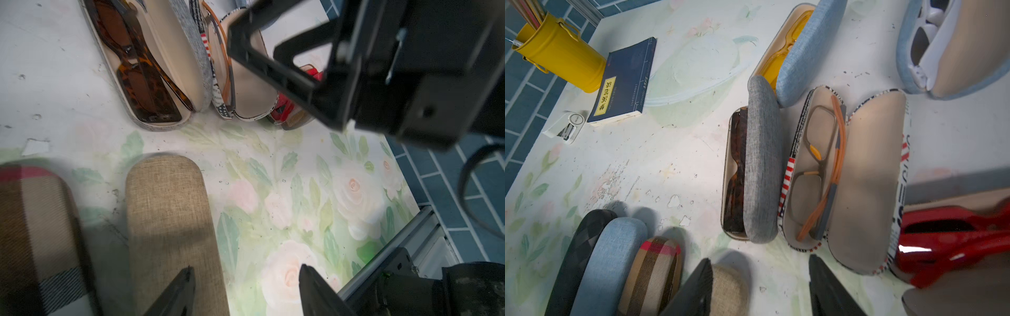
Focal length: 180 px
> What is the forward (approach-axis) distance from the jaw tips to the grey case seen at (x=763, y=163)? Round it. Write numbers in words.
Three inches
